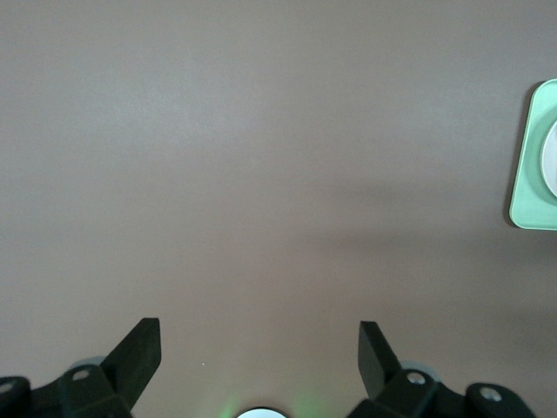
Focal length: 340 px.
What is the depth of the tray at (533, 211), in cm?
61.9
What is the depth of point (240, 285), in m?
0.661
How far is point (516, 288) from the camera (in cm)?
66.0
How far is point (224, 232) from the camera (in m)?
0.641
